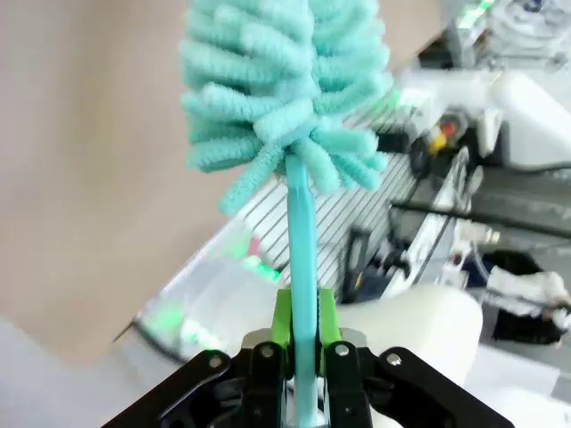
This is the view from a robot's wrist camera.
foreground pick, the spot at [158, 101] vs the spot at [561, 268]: The spot at [158, 101]
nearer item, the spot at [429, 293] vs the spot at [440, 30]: The spot at [429, 293]
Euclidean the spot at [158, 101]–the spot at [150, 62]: 3.8cm
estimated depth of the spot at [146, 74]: 25.4cm
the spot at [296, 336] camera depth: 11.5cm
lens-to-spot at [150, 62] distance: 25.4cm
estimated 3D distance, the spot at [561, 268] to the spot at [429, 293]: 330.6cm
